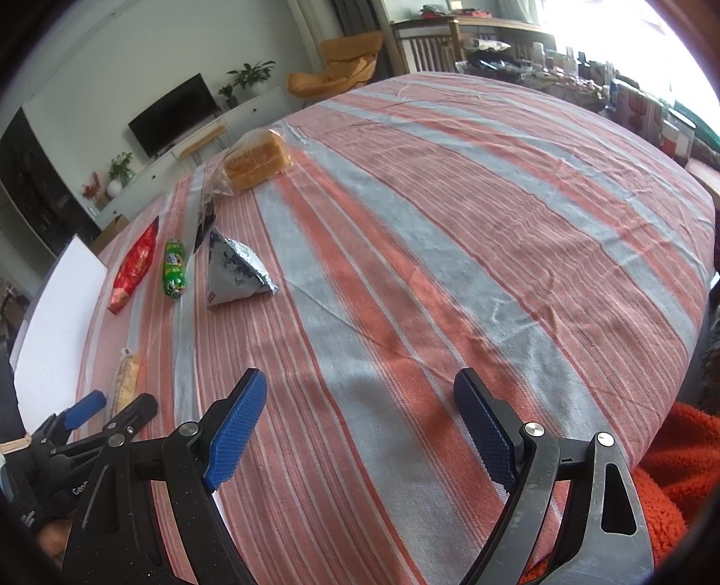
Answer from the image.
Operator: Guess how far the spot at (326, 406) is from the lens. Measure in cm. Digits only.
Robot: 12.0
Operator: Guess how far the spot at (421, 372) is from the lens. Measure in cm. Digits only.
Robot: 11.7
Operator: Guess how far the spot at (290, 328) is from the lens. Measure in cm. Digits only.
Robot: 15.2
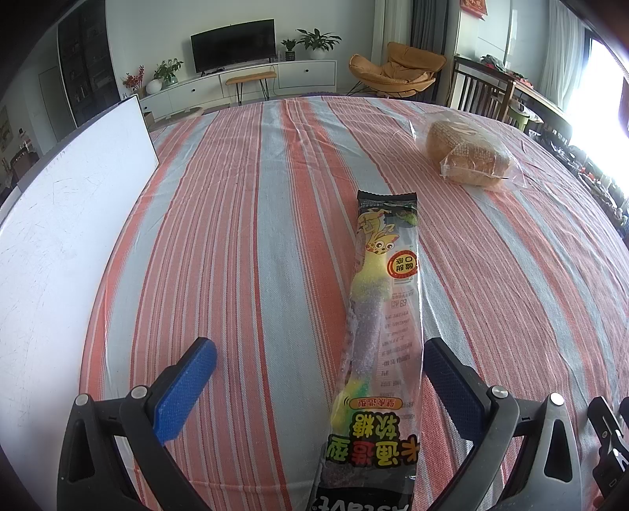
Operator: Guess how far the spot at (498, 115) is from the lens. Measure in cm. Digits only.
Robot: 108.8
Operator: Guess how far the spot at (457, 313) is from the lens. Measure in cm. Digits only.
Robot: 11.8
Operator: Guess how far the spot at (195, 185) is from the lens. Measure in cm. Digits only.
Robot: 19.2
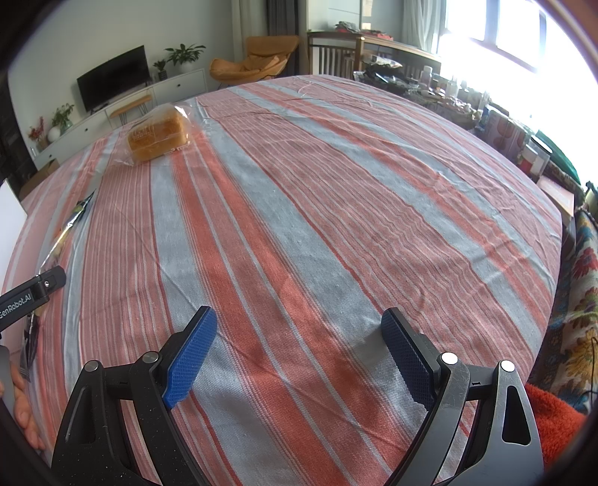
Operator: Guess how far the spot at (287, 393) is from the lens. Measure in cm. Digits only.
Robot: 8.7
Operator: Guess how far the spot at (398, 98) is from the lens. Measure in cm. Digits only.
Robot: 37.7
Operator: Guess how far the spot at (399, 359) is from the lens. Measure in cm. Digits only.
Robot: 8.1
